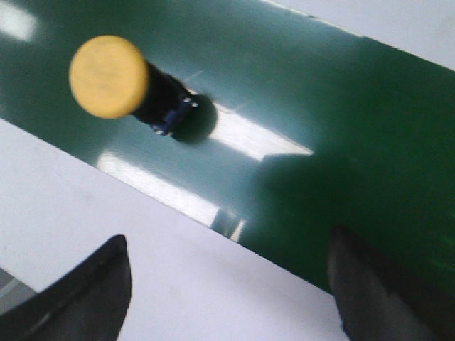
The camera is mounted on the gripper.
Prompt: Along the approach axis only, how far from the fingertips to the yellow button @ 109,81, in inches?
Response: 2.0 inches

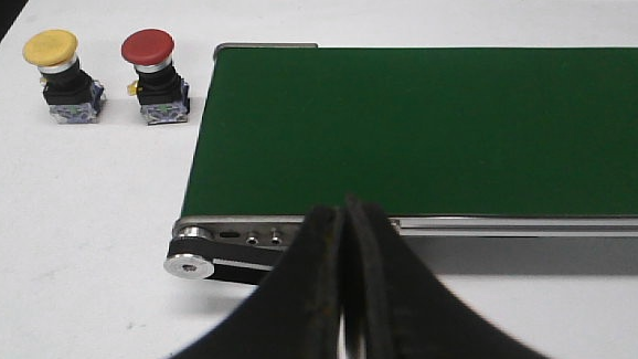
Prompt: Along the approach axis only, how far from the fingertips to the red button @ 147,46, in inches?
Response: 12.1 inches

